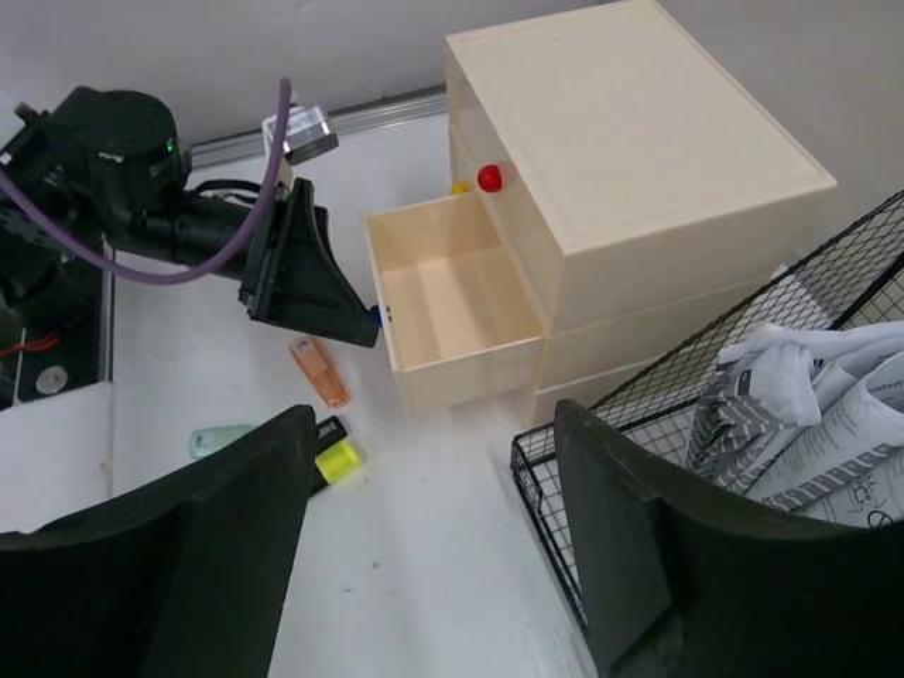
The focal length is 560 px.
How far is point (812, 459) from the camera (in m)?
0.25
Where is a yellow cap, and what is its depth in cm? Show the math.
Pixel: (336, 459)
Edge pixels: (320, 472), (353, 450)
Size in the image = √((353 - 320)² + (472 - 450)²) = 40 px
Physical size ≈ 3.2 cm
Depth = focal length · physical size / size in the image = 560 · 3.2 / 40 = 44.8 cm
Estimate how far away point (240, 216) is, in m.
0.38
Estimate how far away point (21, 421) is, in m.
0.52
